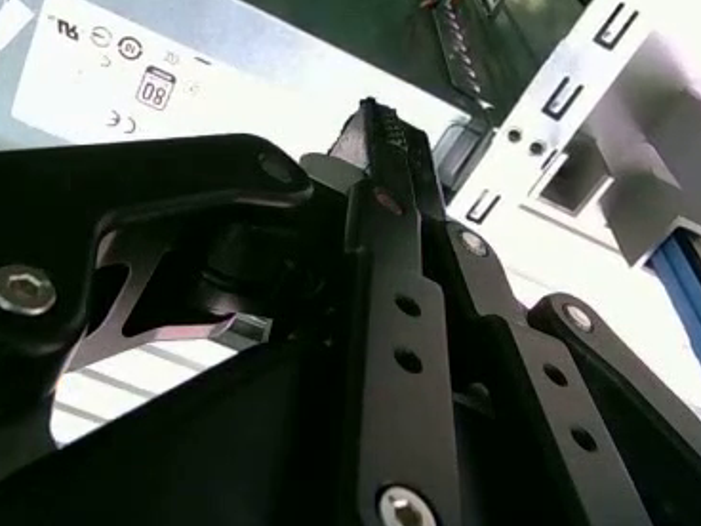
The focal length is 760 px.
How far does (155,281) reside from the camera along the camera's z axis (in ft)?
0.355

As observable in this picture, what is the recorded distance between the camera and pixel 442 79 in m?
0.221

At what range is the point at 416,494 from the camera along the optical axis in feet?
0.228

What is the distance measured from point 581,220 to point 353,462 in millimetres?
371

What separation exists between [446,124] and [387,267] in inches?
4.57

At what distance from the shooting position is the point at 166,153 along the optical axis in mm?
107

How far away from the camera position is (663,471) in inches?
3.94

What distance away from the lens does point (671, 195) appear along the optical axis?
379 mm

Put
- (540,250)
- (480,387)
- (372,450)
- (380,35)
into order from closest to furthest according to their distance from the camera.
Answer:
(372,450) < (480,387) < (380,35) < (540,250)

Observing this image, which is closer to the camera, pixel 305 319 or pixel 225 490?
pixel 225 490

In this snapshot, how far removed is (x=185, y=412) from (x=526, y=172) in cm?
14.8

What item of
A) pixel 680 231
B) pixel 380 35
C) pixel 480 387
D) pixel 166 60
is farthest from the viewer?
pixel 680 231

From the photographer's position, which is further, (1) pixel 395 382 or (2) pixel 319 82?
(2) pixel 319 82

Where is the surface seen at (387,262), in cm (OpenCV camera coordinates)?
(0.5, 0.0, 10.5)

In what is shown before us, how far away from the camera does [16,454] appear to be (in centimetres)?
7.1

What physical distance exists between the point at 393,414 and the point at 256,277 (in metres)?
0.043

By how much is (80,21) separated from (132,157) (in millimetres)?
112

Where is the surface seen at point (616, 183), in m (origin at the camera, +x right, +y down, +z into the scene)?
(0.140, -0.042, 0.399)

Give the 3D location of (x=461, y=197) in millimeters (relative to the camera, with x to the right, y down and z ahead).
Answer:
(31, -18, 211)

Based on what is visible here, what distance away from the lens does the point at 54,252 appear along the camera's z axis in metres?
0.082

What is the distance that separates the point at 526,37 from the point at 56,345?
218mm

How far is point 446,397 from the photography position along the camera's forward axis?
0.084 m
